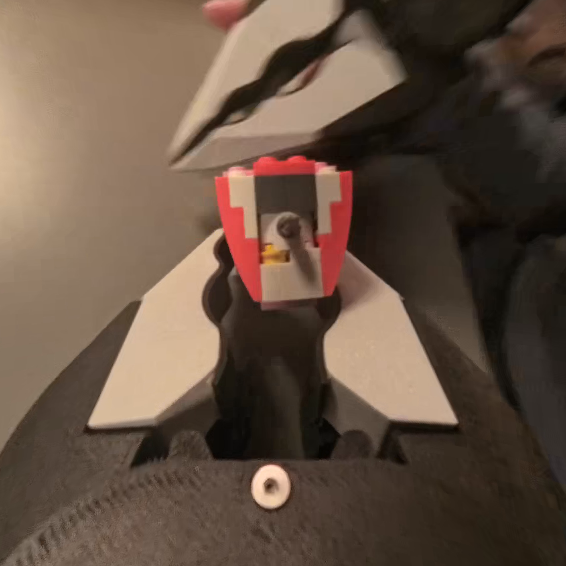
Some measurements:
<question>Please tell me the depth of point x=354, y=114 as seen from the camera. Report lengths in inches.</question>
<answer>5.3</answer>
<question>How far off is point x=157, y=356 from whoever took this picture in inches?</question>
<answer>3.0</answer>
<question>whether point x=161, y=254 is farther from the viewer than point x=96, y=504
(Y/N)</question>
<answer>Y</answer>
<question>In terms of distance from the camera, by what margin does point x=30, y=394 exceed point x=357, y=321 in inches?</question>
<answer>1.0</answer>
<question>Can you measure point x=96, y=504 to point x=354, y=114 in inches?</question>
<answer>5.8</answer>
